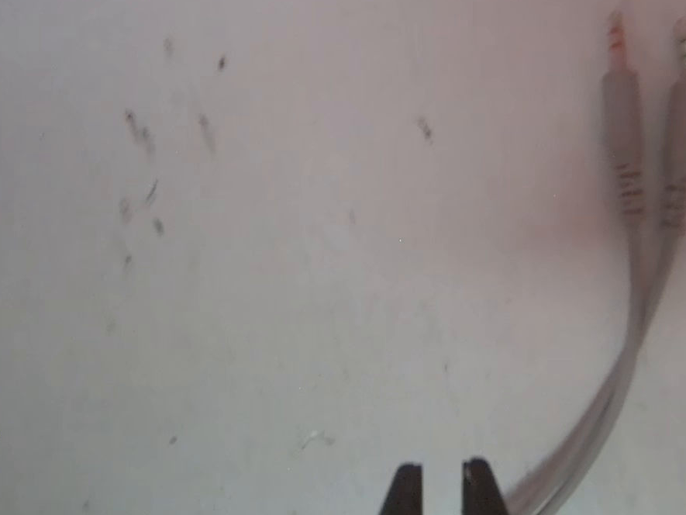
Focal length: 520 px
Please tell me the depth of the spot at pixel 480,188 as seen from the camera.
~0.137 m
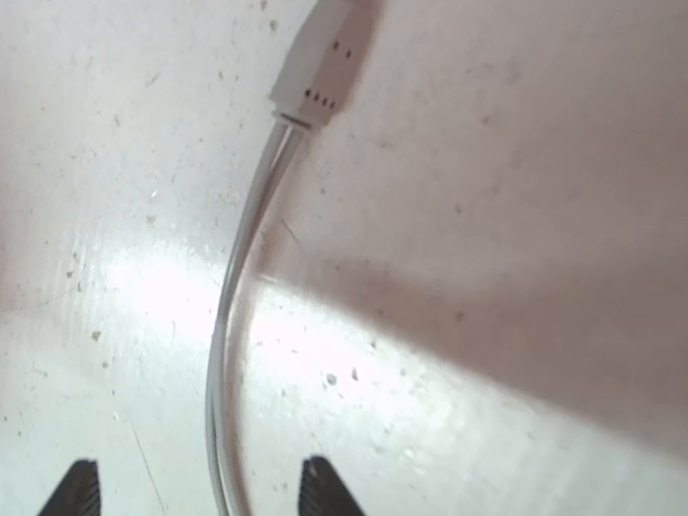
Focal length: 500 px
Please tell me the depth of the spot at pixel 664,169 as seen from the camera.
~0.112 m
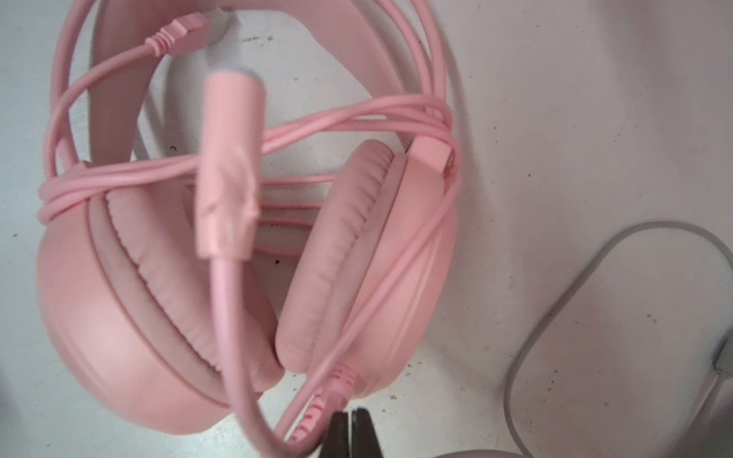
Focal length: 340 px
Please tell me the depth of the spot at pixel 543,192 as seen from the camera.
~0.227 m
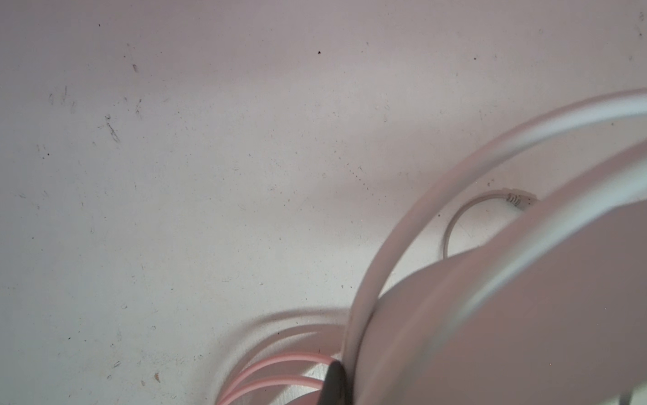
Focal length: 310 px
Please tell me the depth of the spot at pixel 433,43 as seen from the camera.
~0.268 m
